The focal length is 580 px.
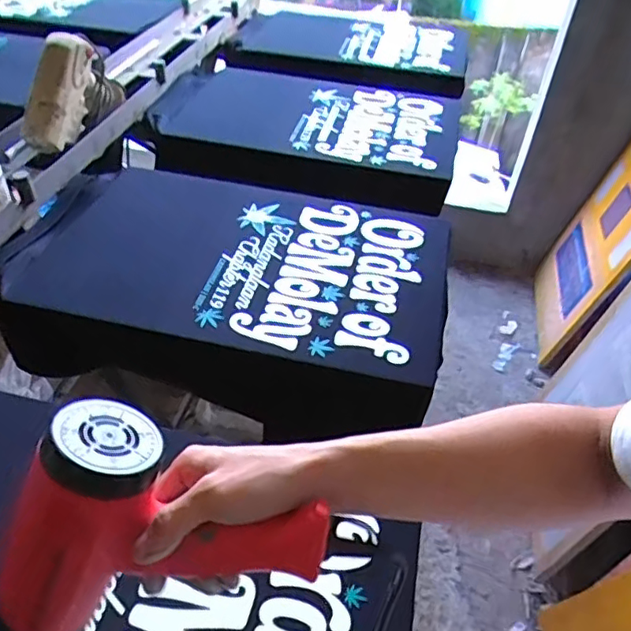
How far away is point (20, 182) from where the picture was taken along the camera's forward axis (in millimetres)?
962

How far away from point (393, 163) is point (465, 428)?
87.9 cm

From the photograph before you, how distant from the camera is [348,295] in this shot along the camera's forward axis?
86.2cm

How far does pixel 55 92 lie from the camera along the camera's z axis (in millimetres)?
1102

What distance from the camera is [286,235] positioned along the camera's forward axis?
958 millimetres

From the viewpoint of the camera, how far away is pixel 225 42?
1734mm

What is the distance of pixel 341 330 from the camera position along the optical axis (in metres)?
0.80

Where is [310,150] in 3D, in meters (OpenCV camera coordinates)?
(-0.011, -0.336, 1.183)

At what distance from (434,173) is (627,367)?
0.69m

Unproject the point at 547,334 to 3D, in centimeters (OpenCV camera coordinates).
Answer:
(86.0, 6.9, 215.1)

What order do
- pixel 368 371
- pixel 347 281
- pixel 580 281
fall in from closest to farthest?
pixel 368 371 → pixel 347 281 → pixel 580 281

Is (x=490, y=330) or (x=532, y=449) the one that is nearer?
(x=532, y=449)

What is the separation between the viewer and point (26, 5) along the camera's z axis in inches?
73.87

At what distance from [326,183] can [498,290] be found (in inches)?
53.67

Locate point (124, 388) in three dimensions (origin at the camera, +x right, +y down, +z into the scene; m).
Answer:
(-0.455, 0.174, 1.372)

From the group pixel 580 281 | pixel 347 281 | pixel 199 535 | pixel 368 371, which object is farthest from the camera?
pixel 580 281

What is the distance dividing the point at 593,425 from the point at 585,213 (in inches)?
75.68

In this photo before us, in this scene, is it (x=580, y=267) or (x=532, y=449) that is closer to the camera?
(x=532, y=449)

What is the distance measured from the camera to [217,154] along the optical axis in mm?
1252

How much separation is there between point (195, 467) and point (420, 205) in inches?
41.69

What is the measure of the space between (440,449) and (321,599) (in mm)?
234

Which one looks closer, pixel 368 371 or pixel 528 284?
pixel 368 371

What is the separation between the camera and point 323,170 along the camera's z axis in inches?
47.59
